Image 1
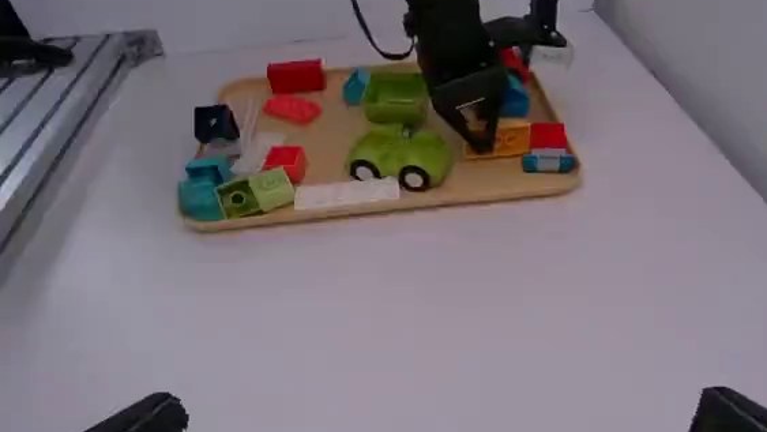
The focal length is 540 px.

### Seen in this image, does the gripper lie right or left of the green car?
Right.

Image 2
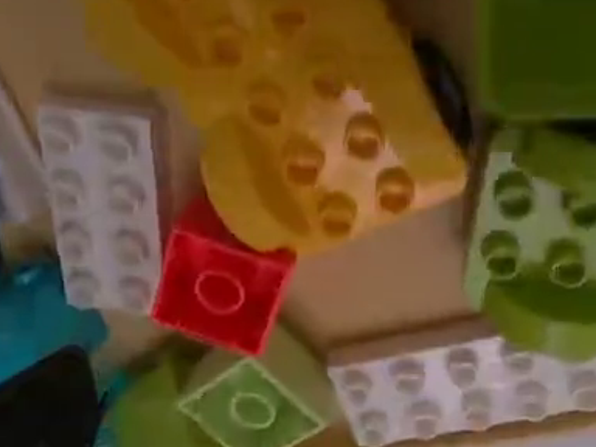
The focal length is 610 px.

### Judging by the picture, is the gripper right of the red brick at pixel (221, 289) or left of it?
Right.

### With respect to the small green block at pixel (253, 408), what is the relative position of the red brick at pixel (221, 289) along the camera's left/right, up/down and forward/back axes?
0.5cm to the left, 3.8cm up, 1.6cm back.

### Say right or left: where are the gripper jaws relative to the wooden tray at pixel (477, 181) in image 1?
Left.

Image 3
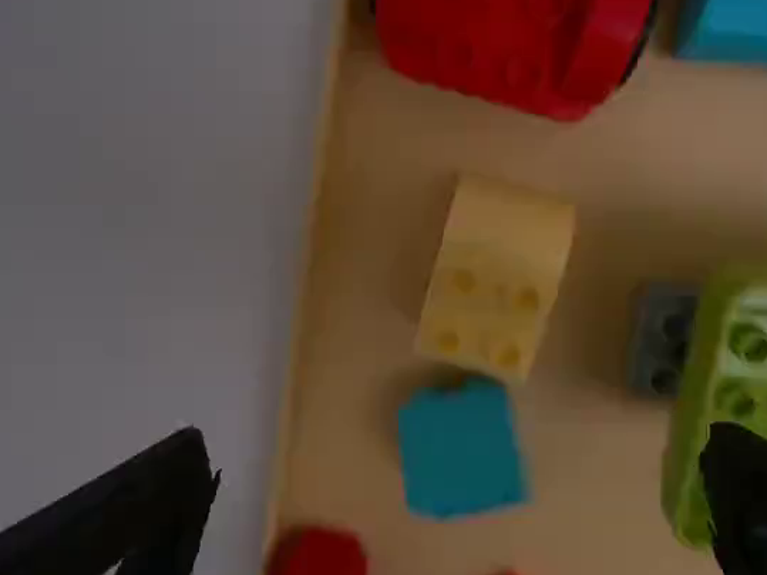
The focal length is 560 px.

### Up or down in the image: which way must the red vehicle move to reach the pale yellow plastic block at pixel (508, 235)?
Down.

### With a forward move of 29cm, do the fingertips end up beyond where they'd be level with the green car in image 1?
No.

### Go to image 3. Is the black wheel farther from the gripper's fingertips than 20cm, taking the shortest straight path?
No.

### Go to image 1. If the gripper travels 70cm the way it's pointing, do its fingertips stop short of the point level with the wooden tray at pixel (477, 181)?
No.

